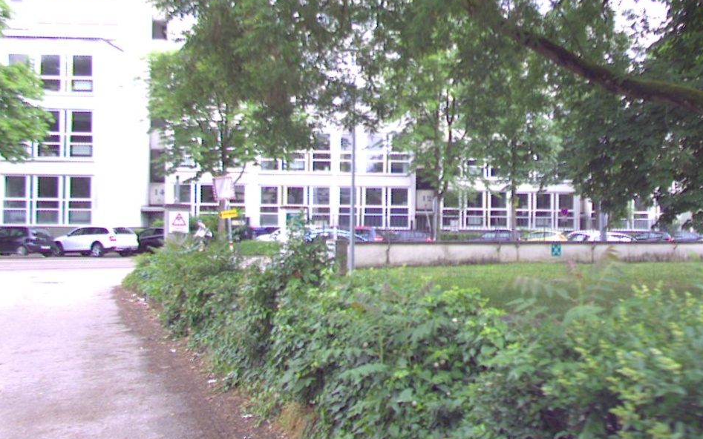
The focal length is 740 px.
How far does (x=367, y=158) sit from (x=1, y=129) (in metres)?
27.5

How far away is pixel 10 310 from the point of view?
13910mm

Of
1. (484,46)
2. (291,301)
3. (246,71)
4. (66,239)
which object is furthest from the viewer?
(66,239)

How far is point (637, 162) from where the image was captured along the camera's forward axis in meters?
14.3

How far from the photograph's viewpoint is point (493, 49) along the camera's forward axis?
10062 millimetres

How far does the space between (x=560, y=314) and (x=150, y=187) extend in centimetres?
4610

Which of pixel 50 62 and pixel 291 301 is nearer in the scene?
pixel 291 301

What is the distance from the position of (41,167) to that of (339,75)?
34.7 metres

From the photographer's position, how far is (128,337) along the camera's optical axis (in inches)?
402

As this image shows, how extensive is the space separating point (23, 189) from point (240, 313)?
1733 inches

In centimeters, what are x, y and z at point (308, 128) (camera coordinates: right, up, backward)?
(-82, 178, -1512)

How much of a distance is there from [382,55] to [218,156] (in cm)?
2822

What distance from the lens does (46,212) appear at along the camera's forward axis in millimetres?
45156

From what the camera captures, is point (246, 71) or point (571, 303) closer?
point (246, 71)

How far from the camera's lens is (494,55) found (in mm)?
10177

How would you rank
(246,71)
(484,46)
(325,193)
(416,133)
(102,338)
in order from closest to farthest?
(246,71) → (484,46) → (102,338) → (416,133) → (325,193)

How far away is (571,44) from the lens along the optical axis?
10.9 meters

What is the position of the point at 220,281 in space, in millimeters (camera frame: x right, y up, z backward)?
(-1548, -727, -9262)

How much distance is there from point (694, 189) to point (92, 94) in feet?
127

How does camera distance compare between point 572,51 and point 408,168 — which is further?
point 408,168

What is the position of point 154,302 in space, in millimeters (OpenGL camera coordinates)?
(-3221, -1335, -12876)

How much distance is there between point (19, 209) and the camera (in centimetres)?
4740

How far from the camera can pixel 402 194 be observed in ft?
171
